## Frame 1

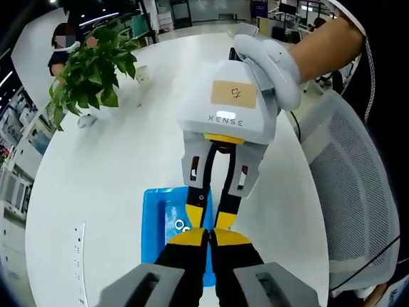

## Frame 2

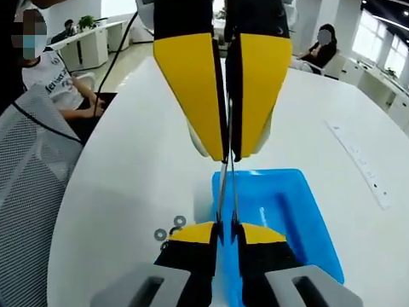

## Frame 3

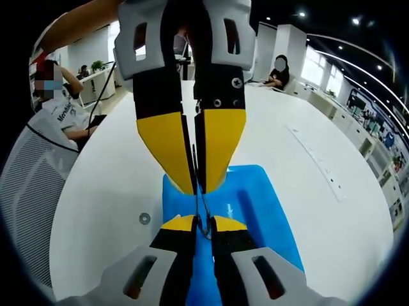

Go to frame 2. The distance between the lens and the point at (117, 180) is 26 cm.
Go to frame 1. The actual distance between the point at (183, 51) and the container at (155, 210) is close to 97 cm.
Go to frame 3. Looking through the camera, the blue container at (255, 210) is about 16 cm away.
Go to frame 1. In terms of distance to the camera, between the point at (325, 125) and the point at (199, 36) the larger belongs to the point at (199, 36).
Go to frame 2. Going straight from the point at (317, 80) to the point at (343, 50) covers 414 cm.
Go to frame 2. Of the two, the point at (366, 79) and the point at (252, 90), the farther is the point at (366, 79).
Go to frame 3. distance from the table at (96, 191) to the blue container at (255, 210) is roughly 25 cm
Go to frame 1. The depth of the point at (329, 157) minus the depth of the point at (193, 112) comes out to 19 cm.
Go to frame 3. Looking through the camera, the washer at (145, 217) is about 15 cm away.
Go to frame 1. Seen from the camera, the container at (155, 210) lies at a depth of 27 cm.
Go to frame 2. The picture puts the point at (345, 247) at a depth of 18 cm.
